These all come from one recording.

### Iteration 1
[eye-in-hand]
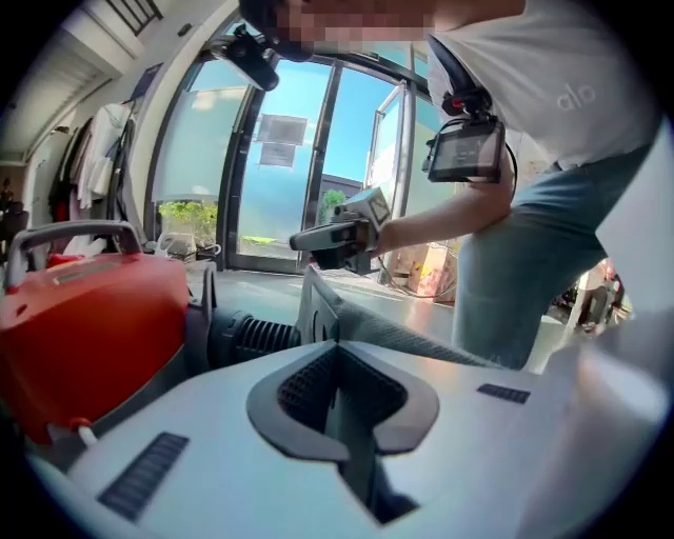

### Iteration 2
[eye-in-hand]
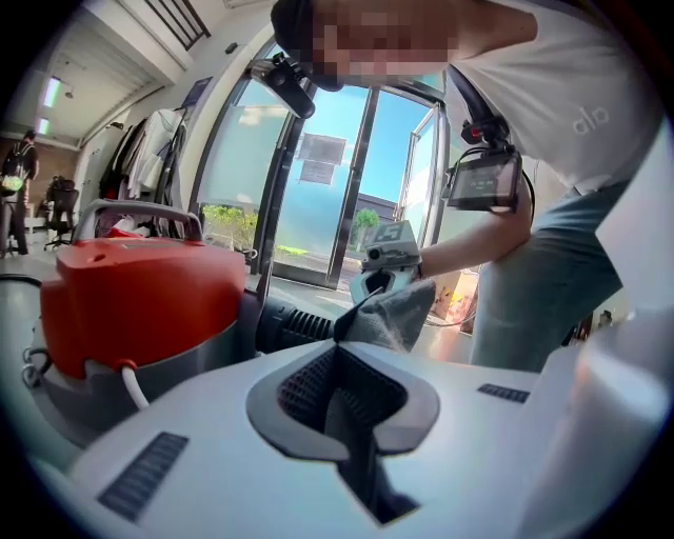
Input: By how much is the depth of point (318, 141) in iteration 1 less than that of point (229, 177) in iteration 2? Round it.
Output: 0.2 m.
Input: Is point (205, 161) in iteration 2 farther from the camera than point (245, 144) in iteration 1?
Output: Yes.
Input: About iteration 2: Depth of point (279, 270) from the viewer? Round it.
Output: Around 1.6 m.
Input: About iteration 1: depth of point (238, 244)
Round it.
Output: Around 1.4 m.
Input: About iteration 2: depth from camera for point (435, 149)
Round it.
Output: Around 1.4 m.
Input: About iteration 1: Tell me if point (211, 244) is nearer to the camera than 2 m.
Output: Yes.
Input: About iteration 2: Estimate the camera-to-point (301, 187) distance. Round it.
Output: Around 1.5 m.
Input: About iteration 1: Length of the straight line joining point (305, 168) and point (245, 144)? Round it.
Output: Around 0.6 m.
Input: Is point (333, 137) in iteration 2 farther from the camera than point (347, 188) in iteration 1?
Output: No.
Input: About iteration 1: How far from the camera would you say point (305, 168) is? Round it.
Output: Around 1.3 m.
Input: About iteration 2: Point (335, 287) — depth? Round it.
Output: Around 1.6 m.
